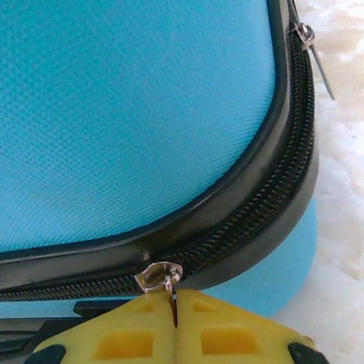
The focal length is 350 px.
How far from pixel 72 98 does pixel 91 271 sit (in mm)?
48

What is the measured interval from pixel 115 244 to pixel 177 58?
46 millimetres

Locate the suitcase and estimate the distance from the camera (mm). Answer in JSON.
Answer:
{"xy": [67, 92], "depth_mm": 63}

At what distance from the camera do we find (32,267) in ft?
0.300

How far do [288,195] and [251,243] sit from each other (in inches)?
0.62

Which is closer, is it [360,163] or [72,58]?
[72,58]

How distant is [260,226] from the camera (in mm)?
90

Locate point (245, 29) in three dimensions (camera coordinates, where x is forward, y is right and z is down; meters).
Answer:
(0.076, 0.014, -0.034)

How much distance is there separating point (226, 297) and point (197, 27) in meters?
0.088

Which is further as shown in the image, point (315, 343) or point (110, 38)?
point (315, 343)

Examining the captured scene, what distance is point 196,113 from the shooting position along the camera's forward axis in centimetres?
7.4

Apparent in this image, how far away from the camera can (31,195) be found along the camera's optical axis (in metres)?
0.076

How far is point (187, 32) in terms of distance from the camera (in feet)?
0.213

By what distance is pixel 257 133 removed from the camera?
88 millimetres

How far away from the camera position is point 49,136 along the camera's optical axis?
0.067 meters

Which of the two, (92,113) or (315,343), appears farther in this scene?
(315,343)

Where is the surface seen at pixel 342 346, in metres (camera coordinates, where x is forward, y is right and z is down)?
(0.155, 0.071, 0.073)

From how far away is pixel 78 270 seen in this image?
0.300ft
